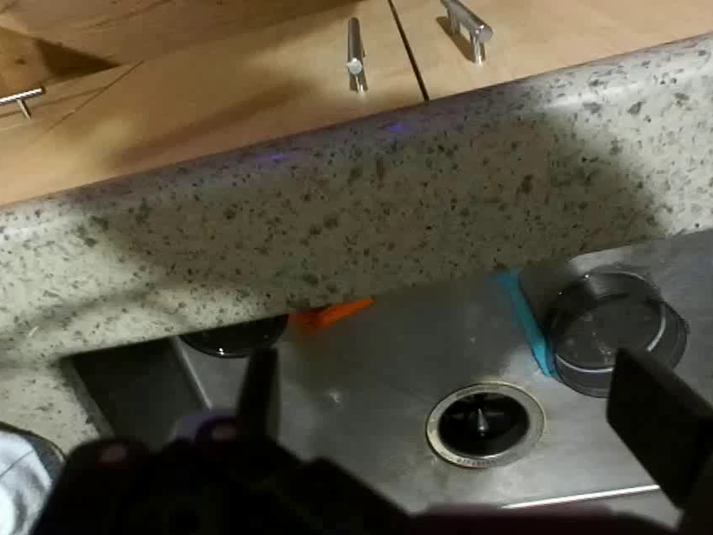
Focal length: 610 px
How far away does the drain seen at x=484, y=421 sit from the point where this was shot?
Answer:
61.3 centimetres
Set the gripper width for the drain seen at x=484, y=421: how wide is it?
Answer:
11.5 centimetres
